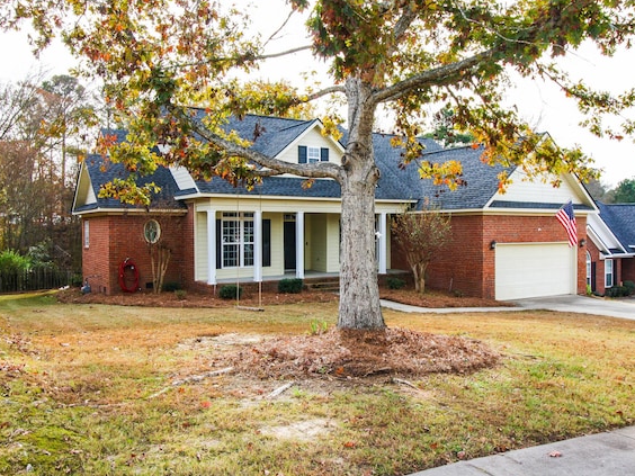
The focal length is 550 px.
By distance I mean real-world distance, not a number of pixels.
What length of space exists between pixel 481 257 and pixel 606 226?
37.4 feet

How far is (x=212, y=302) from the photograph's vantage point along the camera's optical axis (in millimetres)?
16731

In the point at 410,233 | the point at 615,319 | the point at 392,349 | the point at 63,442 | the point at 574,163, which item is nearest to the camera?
the point at 63,442

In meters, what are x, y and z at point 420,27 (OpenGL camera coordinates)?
(1.88, 3.85, -10.05)

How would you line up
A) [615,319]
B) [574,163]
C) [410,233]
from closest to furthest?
[574,163], [615,319], [410,233]

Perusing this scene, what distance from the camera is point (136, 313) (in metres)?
14.4

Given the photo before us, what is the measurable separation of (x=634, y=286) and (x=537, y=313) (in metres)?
14.4

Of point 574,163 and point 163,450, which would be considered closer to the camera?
point 163,450

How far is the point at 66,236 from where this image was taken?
85.2ft

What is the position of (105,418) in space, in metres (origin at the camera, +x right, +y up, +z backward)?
(-2.03, -1.72, -5.29)

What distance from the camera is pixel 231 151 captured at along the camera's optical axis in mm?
8938

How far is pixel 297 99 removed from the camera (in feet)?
33.8

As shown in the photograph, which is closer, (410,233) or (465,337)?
(465,337)

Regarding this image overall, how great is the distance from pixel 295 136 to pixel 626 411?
15.5 metres

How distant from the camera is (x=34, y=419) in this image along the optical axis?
194 inches

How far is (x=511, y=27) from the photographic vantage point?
6998 mm

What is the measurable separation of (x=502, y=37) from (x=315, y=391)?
468 cm

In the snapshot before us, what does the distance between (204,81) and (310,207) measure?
10.5 meters

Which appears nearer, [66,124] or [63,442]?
[63,442]

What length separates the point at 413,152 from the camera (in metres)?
11.1

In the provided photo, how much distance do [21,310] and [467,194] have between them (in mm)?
14777

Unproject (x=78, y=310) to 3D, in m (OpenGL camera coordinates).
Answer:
(-6.61, -1.99, -15.31)

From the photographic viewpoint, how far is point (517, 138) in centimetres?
1001
